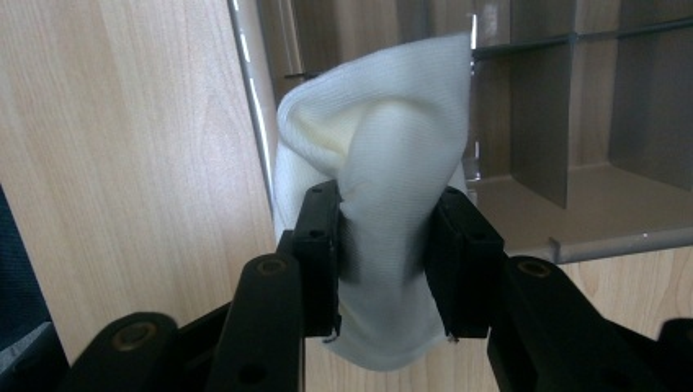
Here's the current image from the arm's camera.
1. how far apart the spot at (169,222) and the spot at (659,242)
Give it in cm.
Somewhere around 23.6 centimetres.
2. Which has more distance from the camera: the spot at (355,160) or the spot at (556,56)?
The spot at (556,56) is the farther one.
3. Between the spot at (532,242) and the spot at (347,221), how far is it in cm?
Looks like 8.8 centimetres.
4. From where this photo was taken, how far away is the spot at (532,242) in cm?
Its depth is about 13.9 centimetres.
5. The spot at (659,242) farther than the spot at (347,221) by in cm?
The gap is 4.5 centimetres.
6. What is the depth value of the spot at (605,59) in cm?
Roughly 19.2 centimetres.
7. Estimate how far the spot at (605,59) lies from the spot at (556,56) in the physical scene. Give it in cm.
6.6 centimetres
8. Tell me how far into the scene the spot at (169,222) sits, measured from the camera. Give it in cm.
Roughly 20.8 centimetres.
